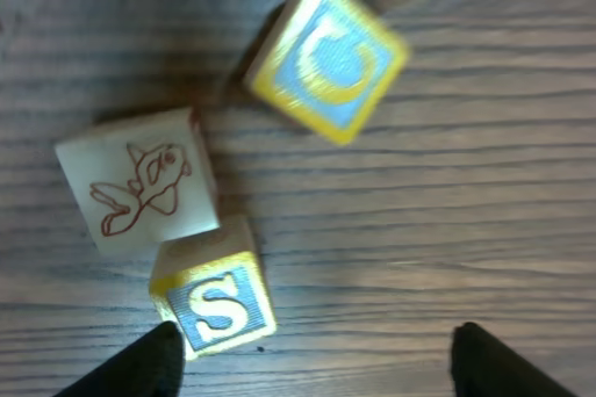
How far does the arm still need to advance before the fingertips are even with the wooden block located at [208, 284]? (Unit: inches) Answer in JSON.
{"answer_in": 0.5}
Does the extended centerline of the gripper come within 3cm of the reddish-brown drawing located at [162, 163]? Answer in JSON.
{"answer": false}
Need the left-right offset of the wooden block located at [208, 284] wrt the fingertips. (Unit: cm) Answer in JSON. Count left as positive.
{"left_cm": 2.8}
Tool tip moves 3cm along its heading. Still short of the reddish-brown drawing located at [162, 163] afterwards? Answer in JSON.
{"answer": false}
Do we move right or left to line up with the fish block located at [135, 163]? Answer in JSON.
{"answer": "left"}
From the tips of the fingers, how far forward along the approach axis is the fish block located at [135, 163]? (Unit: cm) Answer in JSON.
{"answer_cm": 1.3}
